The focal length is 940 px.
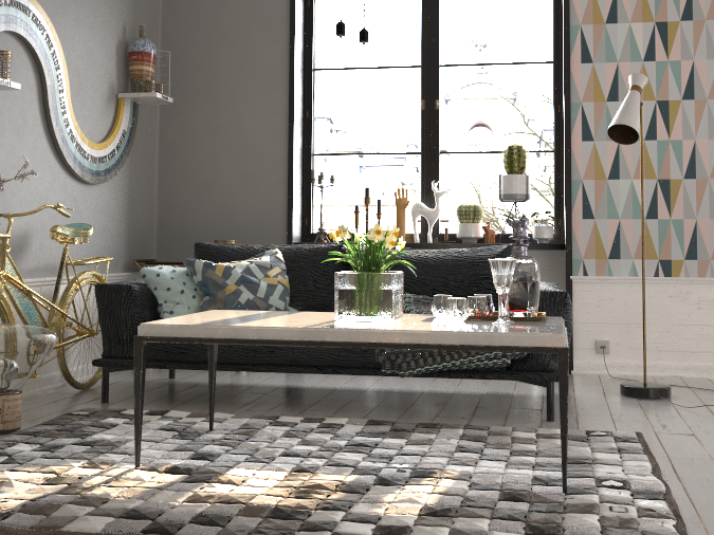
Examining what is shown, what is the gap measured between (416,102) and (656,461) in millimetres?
34475

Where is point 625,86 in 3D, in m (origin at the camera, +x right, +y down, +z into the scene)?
(1.67, -1.13, 5.72)

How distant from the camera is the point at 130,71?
19.1 feet

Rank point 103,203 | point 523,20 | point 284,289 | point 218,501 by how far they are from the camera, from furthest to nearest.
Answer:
point 523,20, point 103,203, point 284,289, point 218,501

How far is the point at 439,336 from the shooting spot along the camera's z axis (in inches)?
120

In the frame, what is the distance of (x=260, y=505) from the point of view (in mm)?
2800

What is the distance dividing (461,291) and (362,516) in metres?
2.24

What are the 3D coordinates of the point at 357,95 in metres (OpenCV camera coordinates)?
(0.00, -6.98, 37.58)

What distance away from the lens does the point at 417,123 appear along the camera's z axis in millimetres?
37100

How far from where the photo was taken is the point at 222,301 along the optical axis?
4.73m

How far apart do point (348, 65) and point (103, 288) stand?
34.0 m

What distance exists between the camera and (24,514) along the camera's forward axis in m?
2.74

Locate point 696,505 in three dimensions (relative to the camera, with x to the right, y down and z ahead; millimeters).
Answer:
(1026, 716, 2897)

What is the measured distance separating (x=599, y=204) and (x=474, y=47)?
3202cm

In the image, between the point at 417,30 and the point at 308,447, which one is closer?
the point at 308,447

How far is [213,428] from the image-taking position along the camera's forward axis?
395cm

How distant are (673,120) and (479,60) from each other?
3181cm

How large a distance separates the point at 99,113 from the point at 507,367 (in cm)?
288

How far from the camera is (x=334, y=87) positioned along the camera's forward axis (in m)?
37.7

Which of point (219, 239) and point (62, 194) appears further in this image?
point (219, 239)

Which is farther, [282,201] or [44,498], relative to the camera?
[282,201]

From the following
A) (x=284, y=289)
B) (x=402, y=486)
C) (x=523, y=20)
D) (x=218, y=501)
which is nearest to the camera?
(x=218, y=501)

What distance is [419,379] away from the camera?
5.54 metres
